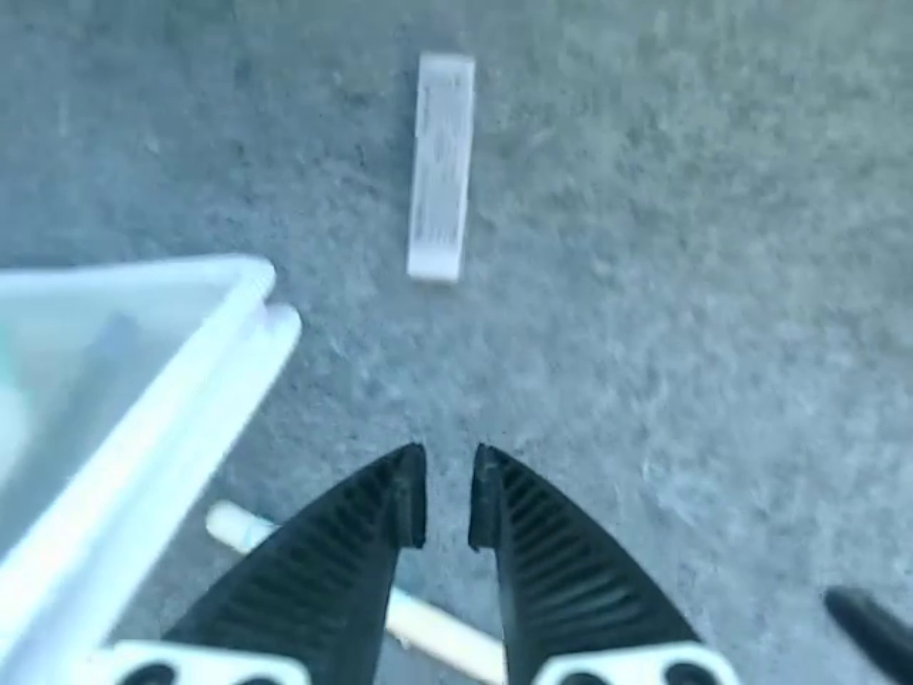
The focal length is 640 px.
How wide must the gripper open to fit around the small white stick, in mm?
about 17mm
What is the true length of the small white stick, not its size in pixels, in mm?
about 67mm
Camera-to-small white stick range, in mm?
about 199mm
